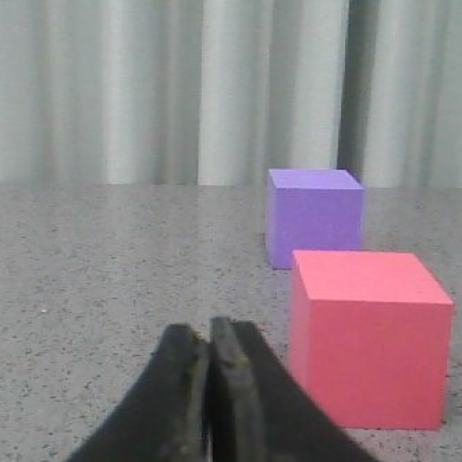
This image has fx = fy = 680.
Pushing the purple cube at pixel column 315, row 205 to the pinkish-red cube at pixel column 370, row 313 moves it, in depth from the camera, closer
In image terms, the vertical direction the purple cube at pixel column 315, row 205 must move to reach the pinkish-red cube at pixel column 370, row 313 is down.
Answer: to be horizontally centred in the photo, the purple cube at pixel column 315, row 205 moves left.
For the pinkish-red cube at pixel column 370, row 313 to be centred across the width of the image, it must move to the left.
